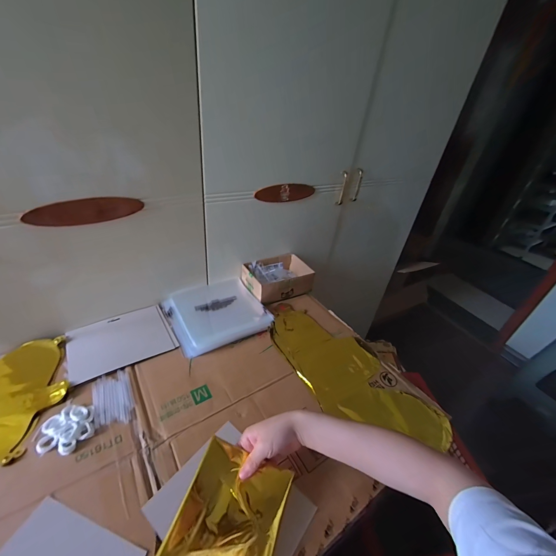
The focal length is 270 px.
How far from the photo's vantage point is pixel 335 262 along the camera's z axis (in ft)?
4.12

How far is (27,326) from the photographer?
1.853 ft

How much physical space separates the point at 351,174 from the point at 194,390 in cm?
72.9

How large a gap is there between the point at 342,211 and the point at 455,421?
2.00 meters

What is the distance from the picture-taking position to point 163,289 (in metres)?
0.71

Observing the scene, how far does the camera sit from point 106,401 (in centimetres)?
49.6

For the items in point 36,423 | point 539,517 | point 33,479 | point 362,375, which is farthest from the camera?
point 539,517

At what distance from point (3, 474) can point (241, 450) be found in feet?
1.13

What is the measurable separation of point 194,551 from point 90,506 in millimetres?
165

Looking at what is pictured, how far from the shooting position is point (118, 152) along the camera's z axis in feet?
2.04

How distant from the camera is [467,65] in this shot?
86.2 centimetres

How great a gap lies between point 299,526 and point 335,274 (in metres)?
1.01

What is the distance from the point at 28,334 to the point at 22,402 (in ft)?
0.50

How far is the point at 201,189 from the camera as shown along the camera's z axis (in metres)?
0.63

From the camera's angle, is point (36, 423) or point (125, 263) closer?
point (36, 423)

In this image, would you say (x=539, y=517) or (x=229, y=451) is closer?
(x=229, y=451)

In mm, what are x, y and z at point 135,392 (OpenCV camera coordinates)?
(-271, 218, 519)

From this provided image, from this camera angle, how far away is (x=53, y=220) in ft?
1.63

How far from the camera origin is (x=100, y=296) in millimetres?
652

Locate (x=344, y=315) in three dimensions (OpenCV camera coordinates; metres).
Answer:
(0.346, 0.197, 1.427)

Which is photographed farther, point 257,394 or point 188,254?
point 188,254

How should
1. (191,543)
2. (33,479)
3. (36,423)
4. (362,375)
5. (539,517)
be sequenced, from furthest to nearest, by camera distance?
1. (539,517)
2. (362,375)
3. (36,423)
4. (33,479)
5. (191,543)

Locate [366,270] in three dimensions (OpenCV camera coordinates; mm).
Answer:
(411, -35, 1268)
